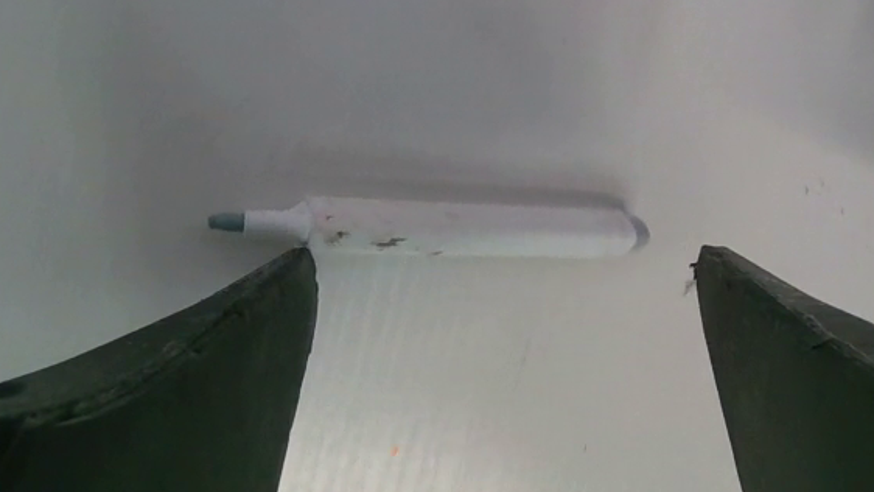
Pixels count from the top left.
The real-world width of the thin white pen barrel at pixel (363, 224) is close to 1.3 centimeters.
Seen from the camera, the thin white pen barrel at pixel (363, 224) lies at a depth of 15.7 centimeters.
